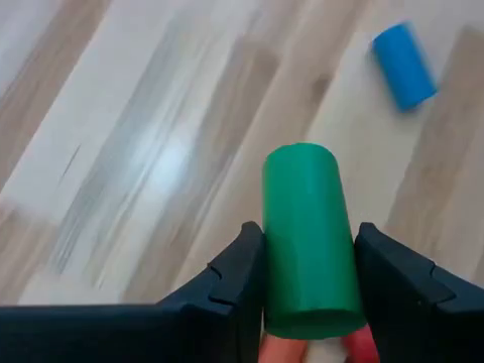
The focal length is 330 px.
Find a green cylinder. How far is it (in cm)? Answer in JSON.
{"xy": [314, 309], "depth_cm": 8.6}
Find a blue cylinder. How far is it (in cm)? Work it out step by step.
Location: (397, 51)
Opposite edges: (387, 29), (419, 103)
Apparent size = √((419 − 387)² + (103 − 29)²) = 81 px
Real size ≈ 6.1 cm
Distance from the camera = focal length × real size / apparent size = 330 × 6.1 / 81 = 24.9 cm
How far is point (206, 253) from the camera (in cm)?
23.6
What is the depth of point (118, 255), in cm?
22.6
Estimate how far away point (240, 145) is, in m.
0.25
